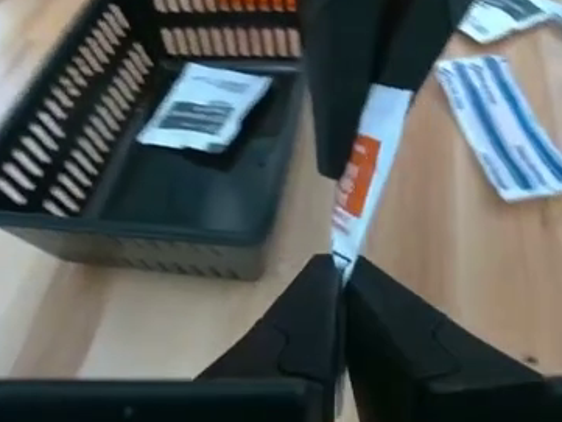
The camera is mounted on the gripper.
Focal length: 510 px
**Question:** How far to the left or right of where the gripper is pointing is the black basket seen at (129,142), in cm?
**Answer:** 9.3 centimetres left or so.

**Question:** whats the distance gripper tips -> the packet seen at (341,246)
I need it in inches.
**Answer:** About 0.4 inches straight-line.

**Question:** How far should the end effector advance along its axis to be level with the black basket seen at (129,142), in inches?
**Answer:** Estimated 5.8 inches.

